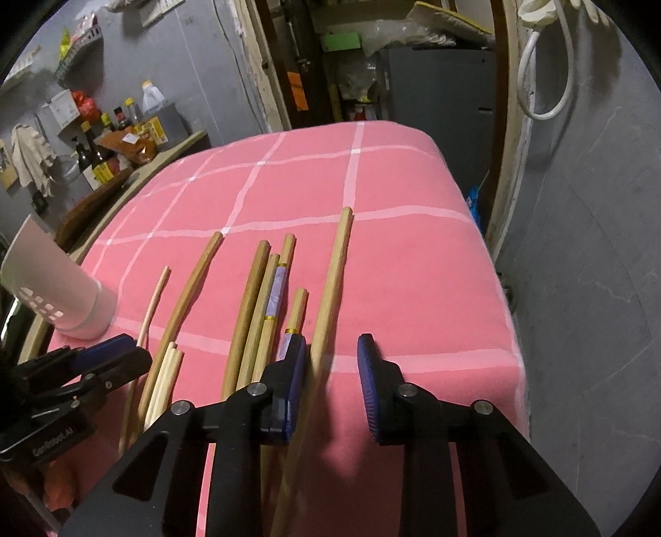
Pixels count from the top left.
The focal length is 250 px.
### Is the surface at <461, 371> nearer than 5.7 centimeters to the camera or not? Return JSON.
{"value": false}

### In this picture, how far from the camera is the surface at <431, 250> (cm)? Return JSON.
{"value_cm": 15.0}

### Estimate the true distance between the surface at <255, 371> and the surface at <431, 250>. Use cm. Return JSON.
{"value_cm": 12.5}

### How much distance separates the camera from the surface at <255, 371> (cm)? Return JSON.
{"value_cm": 12.1}

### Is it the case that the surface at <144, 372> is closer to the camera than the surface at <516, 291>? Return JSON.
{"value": true}

